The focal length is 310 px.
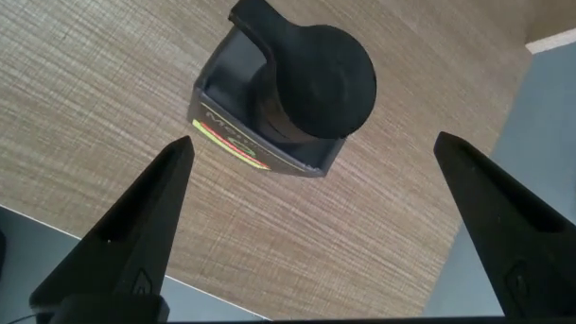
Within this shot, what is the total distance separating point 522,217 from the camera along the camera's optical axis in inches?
3.22

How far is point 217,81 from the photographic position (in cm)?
11.1

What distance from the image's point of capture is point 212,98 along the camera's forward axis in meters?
0.111

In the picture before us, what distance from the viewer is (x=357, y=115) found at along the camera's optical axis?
91 mm

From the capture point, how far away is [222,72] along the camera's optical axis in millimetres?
111

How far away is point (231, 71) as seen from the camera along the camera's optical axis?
112mm

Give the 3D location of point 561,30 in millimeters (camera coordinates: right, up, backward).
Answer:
(267, 128, -296)

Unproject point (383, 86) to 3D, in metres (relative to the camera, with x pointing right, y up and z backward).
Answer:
(0.079, 0.063, -0.255)

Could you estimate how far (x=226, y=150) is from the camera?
0.215 m

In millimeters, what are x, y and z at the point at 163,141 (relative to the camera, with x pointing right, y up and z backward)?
(-82, 14, -202)

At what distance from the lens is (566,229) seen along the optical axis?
0.078m

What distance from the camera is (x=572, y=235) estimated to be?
7.5 cm
